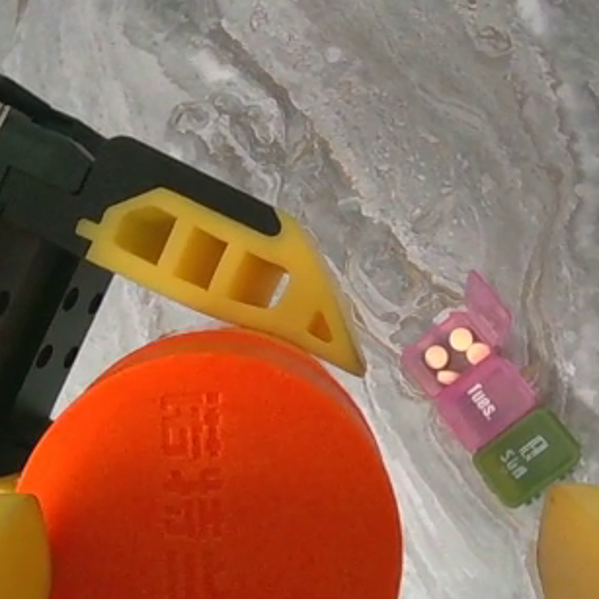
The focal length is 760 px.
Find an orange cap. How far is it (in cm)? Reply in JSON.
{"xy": [213, 490], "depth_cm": 9.4}
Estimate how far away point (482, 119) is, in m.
0.41
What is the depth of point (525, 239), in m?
0.38
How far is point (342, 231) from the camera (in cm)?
42.1
